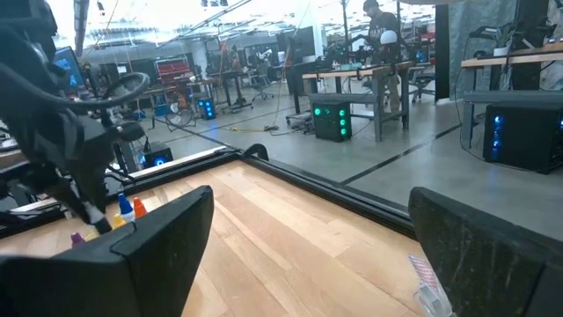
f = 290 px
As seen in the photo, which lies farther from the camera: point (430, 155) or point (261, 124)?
point (261, 124)
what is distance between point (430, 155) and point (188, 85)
approx. 371 cm
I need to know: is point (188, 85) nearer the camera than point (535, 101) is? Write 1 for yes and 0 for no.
0
